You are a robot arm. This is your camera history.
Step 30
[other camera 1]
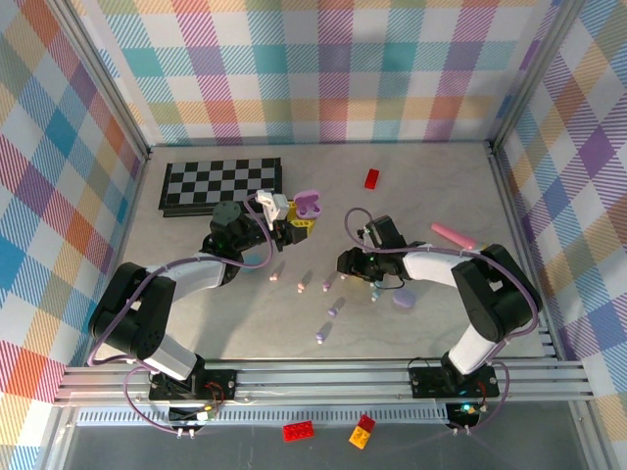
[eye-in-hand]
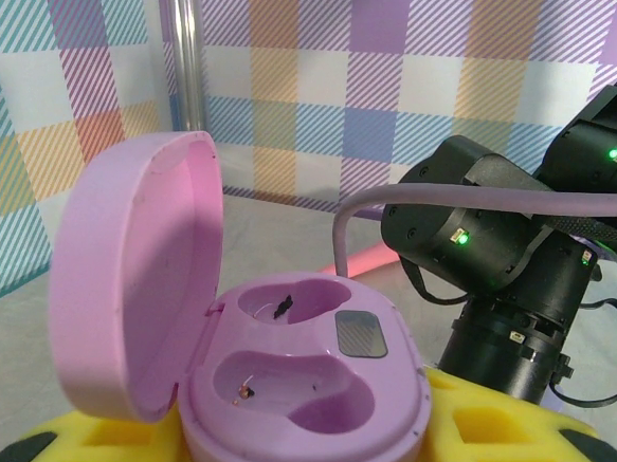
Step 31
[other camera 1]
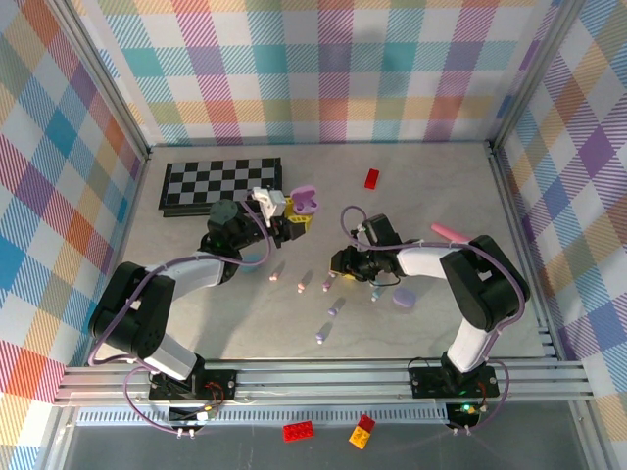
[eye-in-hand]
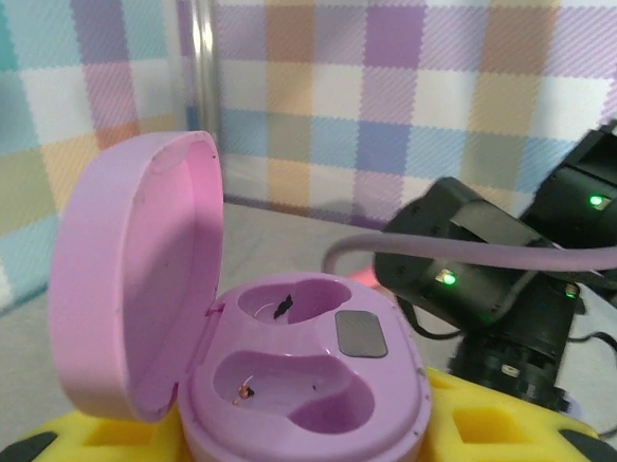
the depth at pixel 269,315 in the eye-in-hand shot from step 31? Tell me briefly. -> About 9.3 centimetres.
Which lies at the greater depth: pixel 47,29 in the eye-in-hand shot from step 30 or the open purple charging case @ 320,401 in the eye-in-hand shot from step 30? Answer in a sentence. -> The farther one is pixel 47,29 in the eye-in-hand shot from step 30.
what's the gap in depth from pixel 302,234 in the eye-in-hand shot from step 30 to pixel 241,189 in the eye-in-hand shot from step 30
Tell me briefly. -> Approximately 20.9 centimetres.
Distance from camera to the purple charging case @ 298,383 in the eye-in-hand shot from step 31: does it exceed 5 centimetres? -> yes
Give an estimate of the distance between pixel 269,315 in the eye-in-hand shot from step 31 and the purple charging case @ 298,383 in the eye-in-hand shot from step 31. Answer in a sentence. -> It comes to 2.5 centimetres.
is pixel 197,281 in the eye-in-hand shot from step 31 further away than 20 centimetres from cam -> no
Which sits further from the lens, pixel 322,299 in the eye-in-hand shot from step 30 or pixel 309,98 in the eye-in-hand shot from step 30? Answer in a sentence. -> It's pixel 309,98 in the eye-in-hand shot from step 30.
